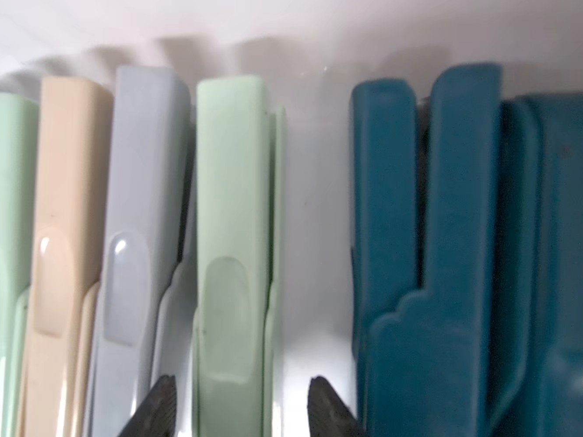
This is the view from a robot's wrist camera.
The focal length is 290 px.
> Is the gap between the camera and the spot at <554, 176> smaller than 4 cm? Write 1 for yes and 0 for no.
0
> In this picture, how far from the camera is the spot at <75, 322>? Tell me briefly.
The spot at <75, 322> lies at roughly 9.0 cm from the camera.
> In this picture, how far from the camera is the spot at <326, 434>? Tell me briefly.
Looking through the camera, the spot at <326, 434> is about 7.9 cm away.
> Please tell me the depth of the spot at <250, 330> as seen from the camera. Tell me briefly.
The spot at <250, 330> lies at roughly 8.7 cm from the camera.
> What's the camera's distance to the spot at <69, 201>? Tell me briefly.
The estimated depth of the spot at <69, 201> from the camera is 8.6 cm.
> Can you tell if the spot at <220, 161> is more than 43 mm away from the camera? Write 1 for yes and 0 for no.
1
